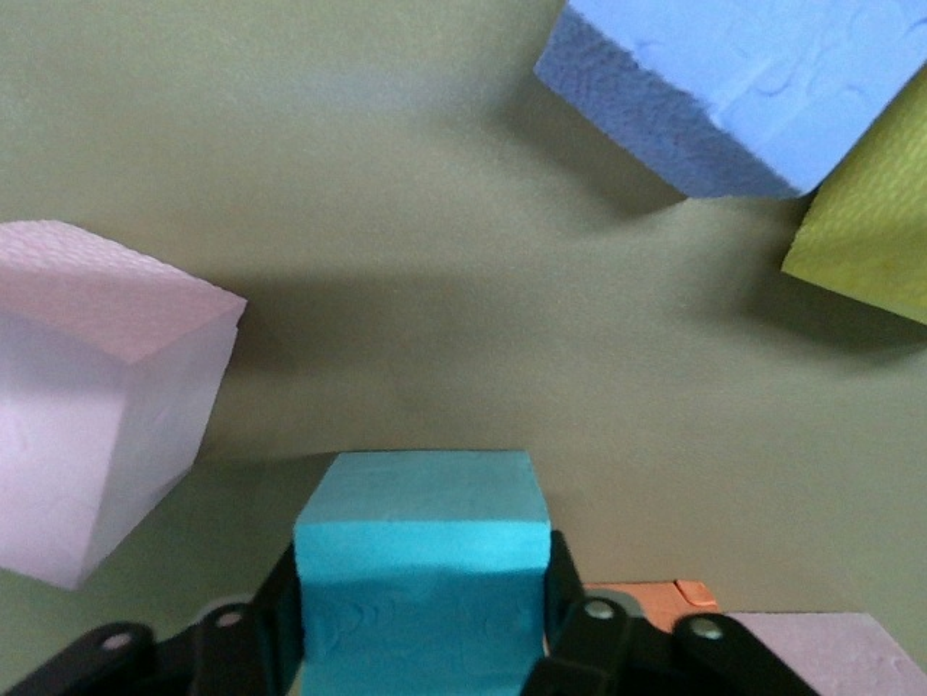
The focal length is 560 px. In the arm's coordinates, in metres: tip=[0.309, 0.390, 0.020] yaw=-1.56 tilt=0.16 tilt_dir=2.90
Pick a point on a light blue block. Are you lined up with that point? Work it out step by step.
Light blue block: pixel (420, 573)
Spot straight below the gripper: (429, 554)
Gap right in the picture: about 0.001 m
Gap up in the picture: about 0.016 m (measured parallel to the ground, though from here the point appears below the landing spot)
Picture right, in the arm's axes = (cos(yaw), sin(yaw)) = (cos(-1.56), sin(-1.56)) = (0.011, -1.000)
Picture up, in the arm's axes = (-sin(yaw), cos(yaw)) = (1.000, 0.011)
Move = gap right * picture right + gap up * picture up = 0.001 * (0.011, -1.000) + 0.016 * (1.000, 0.011) = (0.016, -0.001) m
Target = tip + move = (0.309, 0.390) + (0.016, -0.001) = (0.325, 0.389) m
Length of the move = sqrt(0.016^2 + (-0.001)^2) = 0.016 m
Lined up (within 0.02 m)? 0.016 < 0.02, so yes
